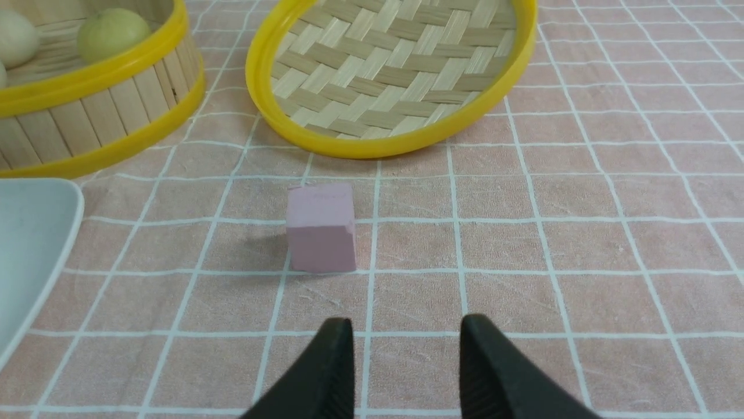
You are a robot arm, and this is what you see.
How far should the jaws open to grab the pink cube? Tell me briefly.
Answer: The pink cube measures 34 mm across.
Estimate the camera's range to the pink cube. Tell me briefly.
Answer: The camera is separated from the pink cube by 272 mm.
